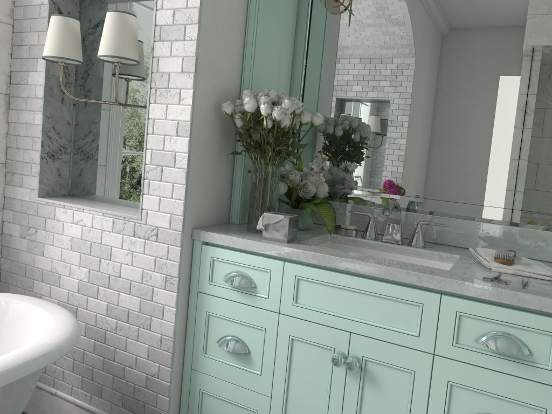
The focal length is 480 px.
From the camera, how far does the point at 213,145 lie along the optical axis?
7.09ft

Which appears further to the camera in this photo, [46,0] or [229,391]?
[46,0]

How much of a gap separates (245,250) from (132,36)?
105 centimetres

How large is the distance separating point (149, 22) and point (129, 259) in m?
1.14

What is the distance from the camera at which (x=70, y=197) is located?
2.58 meters

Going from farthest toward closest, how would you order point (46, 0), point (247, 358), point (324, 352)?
point (46, 0), point (247, 358), point (324, 352)

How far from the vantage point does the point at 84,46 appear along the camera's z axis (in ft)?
8.29

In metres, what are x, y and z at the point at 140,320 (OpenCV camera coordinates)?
(-0.61, 0.60, 2.15)

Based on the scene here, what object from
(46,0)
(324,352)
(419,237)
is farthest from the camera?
(46,0)

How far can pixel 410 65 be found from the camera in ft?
7.73

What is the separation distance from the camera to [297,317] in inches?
73.8

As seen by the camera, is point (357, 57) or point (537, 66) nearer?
point (537, 66)

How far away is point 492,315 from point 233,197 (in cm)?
126

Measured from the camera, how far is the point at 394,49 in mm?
2392

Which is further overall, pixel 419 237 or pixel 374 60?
pixel 374 60

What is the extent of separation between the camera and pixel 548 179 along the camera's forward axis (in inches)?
82.5

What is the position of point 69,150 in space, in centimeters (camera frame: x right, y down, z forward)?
(-111, -20, 258)

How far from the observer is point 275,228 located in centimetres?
198

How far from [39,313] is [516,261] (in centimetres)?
195

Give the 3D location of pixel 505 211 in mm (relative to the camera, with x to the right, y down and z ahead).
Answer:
(1040, 112, 2165)

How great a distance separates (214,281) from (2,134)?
1447 millimetres

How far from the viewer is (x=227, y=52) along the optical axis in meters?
2.18

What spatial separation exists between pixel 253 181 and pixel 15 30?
1536 millimetres
